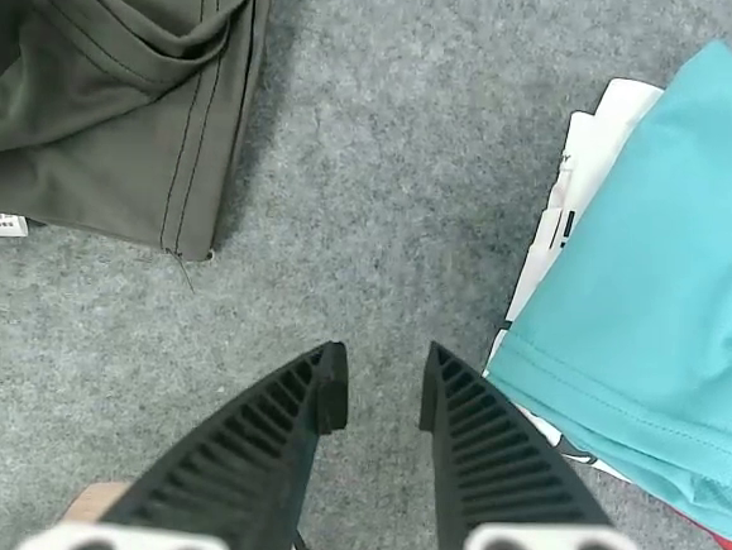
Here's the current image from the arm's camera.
The range from the camera to the spot at pixel [228, 165] is 248 millimetres.
The spot at pixel [701, 452] has a depth from the camera of 218 millimetres.
Of the spot at pixel [647, 13] and the spot at pixel [129, 522], the more distant from the viewpoint is the spot at pixel [647, 13].
The straight-line distance between the spot at pixel [228, 165] and the spot at pixel [129, 522] is 191 millimetres.
The segment joining the spot at pixel [68, 452] and the spot at pixel [620, 363] has a length of 228 millimetres.
The distance between the lens and the spot at pixel [183, 202] is 246 millimetres.
Taking depth into account, the spot at pixel [183, 202] and the spot at pixel [701, 452] are 228 millimetres apart.
The camera is separated from the spot at pixel [620, 363] by 227 millimetres.
